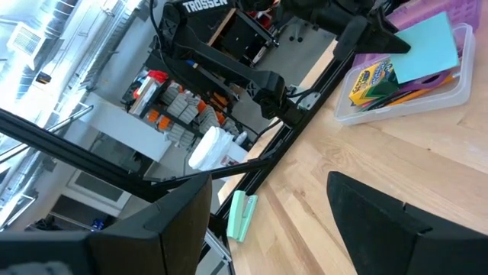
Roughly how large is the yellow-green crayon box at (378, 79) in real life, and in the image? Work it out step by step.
Real span ≈ 8.5 cm
Edge pixels: (351, 90), (395, 74)
Apparent span = √((395 − 351)² + (90 − 74)²) = 47 px
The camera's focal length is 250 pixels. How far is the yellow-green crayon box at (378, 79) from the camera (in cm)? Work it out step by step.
Distance from the camera = focal length × real span / apparent span = 250 × 8.5 / 47 = 45.2 cm
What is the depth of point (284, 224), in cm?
50.1
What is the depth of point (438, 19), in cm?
34.0
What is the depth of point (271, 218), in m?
0.544
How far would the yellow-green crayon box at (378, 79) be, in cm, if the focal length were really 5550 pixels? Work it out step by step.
Distance from the camera = focal length × real span / apparent span = 5550 × 8.5 / 47 = 1003.7 cm
